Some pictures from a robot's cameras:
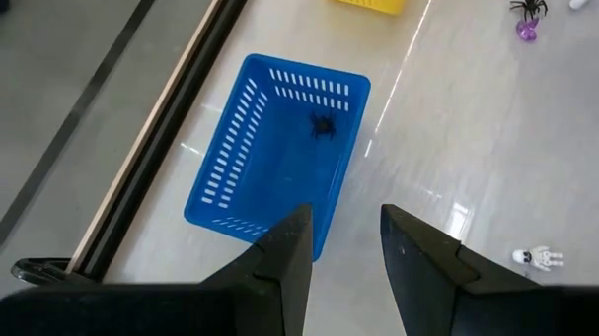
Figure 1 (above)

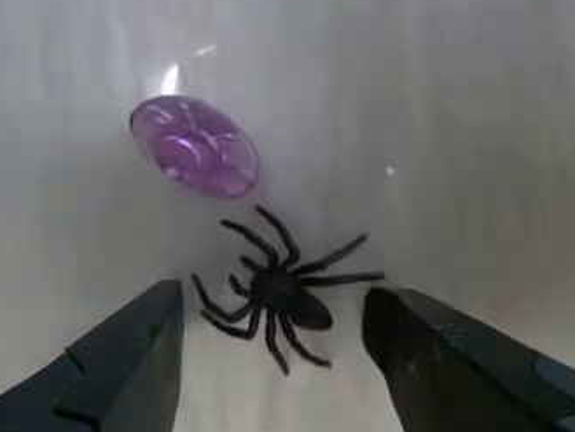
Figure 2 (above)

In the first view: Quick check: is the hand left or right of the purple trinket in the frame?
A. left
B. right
A

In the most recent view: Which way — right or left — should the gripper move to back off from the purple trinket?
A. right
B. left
A

